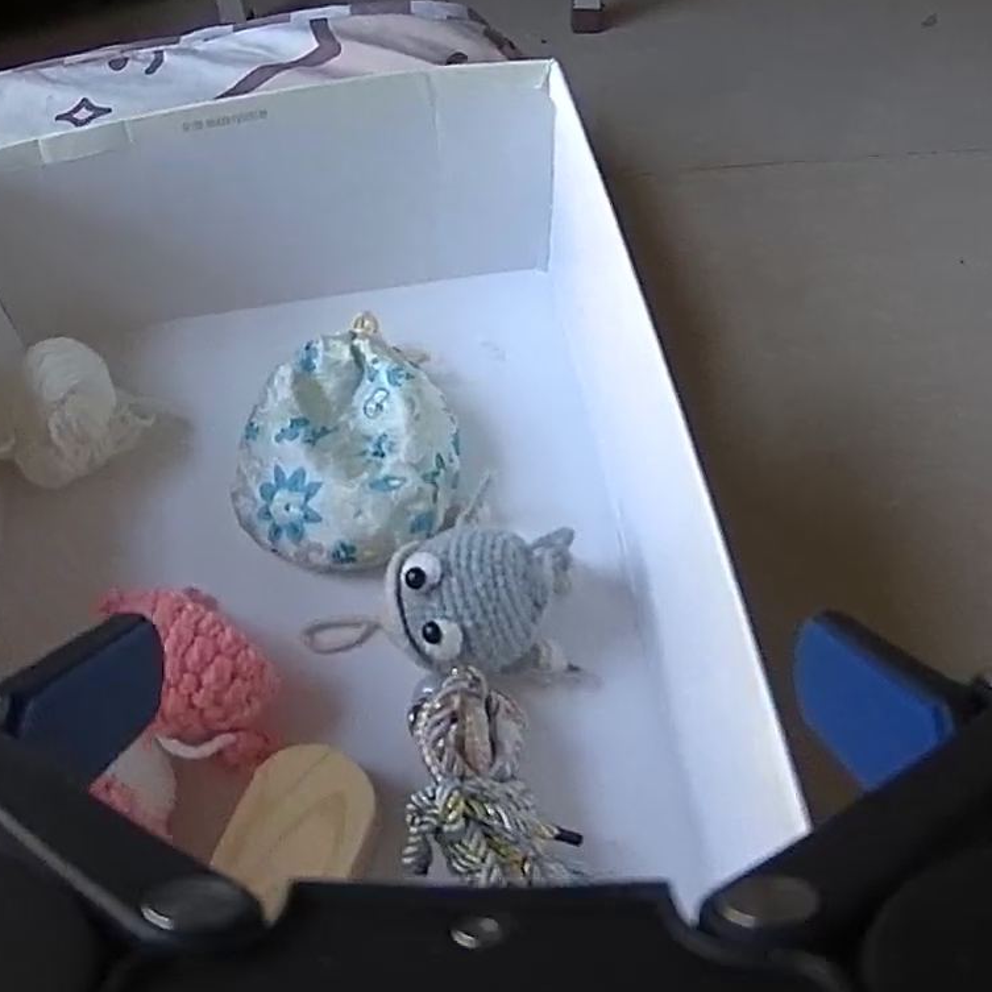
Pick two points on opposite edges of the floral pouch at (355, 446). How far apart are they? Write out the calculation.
Real size ≈ 9.3 cm
Endpoints: (239, 523), (440, 392)
Apparent size = √((440 - 239)² + (523 - 392)²) = 240 px
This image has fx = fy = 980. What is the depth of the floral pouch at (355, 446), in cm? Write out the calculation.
Depth = focal length × real size / apparent size = 980 × 9.3 / 240 = 38.0 cm
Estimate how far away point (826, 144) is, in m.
0.766
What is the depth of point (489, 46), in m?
0.588
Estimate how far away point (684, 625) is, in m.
0.285
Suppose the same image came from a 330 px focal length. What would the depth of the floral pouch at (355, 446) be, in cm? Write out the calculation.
Depth = focal length × real size / apparent size = 330 × 9.3 / 240 = 12.8 cm
